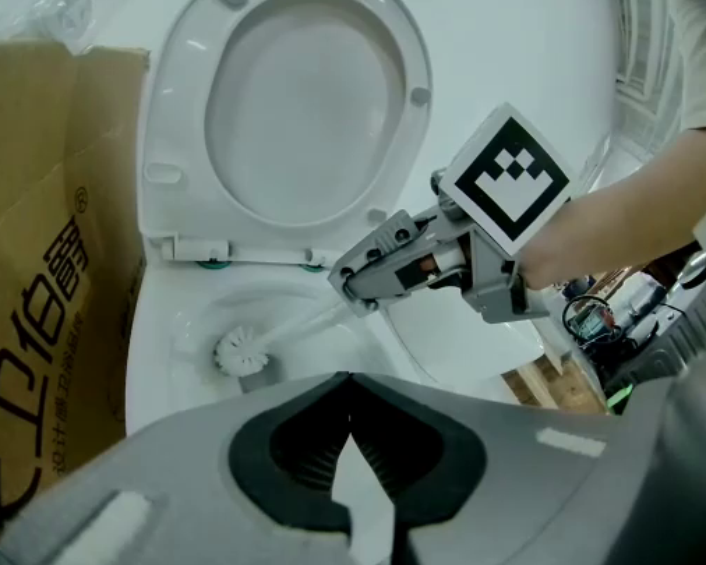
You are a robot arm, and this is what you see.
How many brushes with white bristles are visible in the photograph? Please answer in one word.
One

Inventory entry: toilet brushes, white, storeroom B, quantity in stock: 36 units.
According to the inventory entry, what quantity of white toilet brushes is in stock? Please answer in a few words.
36 units

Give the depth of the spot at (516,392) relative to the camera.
97.7 cm

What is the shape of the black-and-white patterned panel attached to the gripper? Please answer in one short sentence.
The panel is square.

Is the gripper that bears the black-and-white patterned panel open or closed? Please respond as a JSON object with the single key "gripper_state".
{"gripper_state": "closed"}

